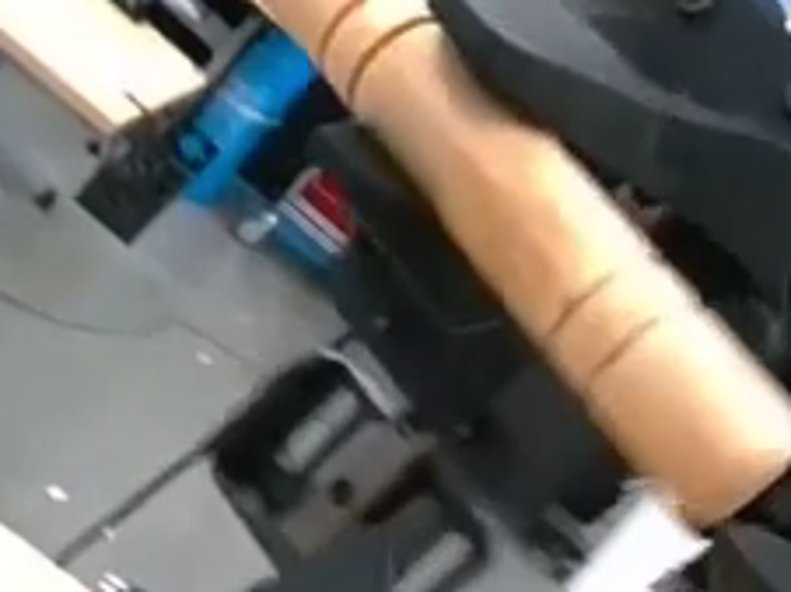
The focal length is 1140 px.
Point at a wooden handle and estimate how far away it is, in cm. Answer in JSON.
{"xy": [701, 418], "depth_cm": 12.3}
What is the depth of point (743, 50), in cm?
17.9
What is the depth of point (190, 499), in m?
2.661
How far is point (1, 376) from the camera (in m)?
2.426
